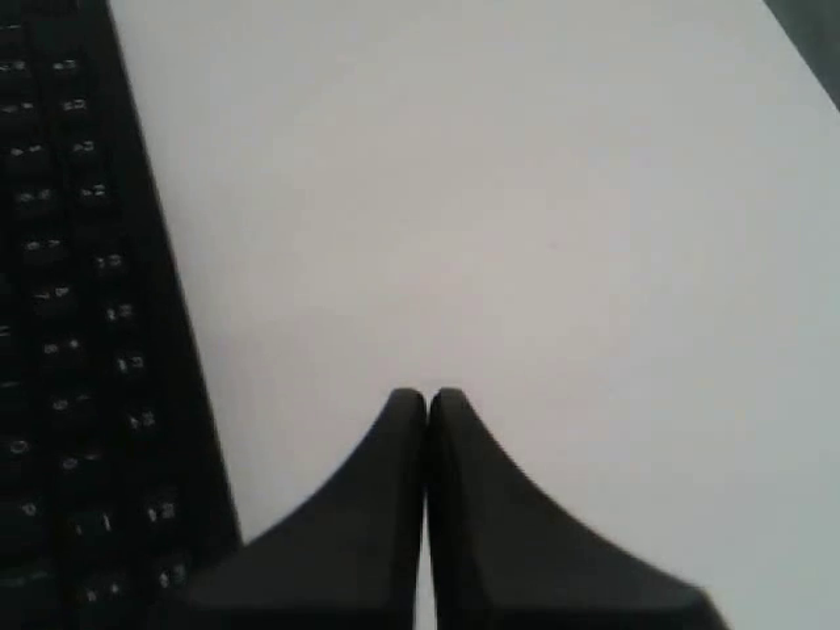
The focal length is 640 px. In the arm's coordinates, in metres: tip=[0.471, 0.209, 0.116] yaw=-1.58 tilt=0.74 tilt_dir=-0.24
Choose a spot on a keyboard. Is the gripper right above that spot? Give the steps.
Keyboard: at (114, 492)
Spot straight below the gripper: (345, 500)
Offset right in the picture ≈ -0.073 m
Offset up in the picture ≈ 0.000 m
Picture right, in the arm's axes = (cos(yaw), sin(yaw)) = (cos(-1.58), sin(-1.58)) = (-0.009, -1.000)
Picture up, in the arm's axes = (-sin(yaw), cos(yaw)) = (1.000, -0.009)
Move = offset right × picture right + offset up × picture up = -0.073 × (-0.009, -1.000) + 0.000 × (1.000, -0.009) = (0.001, 0.073) m
Goal = tip + move = (0.471, 0.209) + (0.001, 0.073) = (0.472, 0.282) m
Length of the move = √(0.001² + 0.073²) = 0.073 m
Lined up (within 0.02 m)? 0.073 ≥ 0.02, so no
